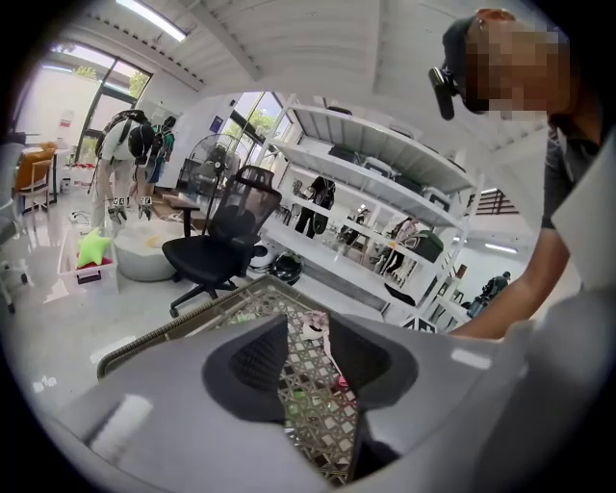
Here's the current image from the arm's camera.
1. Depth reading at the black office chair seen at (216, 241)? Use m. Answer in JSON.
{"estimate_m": 1.059}
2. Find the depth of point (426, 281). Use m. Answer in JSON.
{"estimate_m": 1.369}
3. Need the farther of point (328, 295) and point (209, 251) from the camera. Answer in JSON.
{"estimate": "point (328, 295)"}
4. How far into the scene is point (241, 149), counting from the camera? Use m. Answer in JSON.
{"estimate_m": 4.292}
